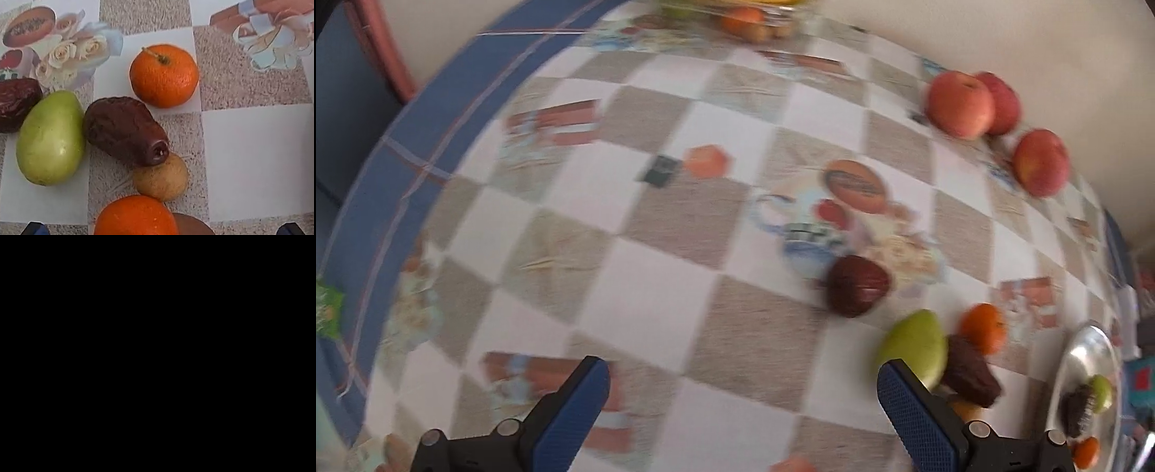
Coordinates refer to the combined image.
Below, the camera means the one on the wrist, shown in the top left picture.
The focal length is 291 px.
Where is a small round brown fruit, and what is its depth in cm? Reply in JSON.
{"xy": [161, 176], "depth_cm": 13.1}
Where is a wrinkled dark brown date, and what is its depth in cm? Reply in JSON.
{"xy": [125, 130], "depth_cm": 12.6}
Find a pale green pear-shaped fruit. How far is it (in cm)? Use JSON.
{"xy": [51, 138], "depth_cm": 13.5}
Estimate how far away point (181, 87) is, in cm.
14.4
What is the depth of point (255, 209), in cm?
14.0
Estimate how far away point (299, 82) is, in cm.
15.4
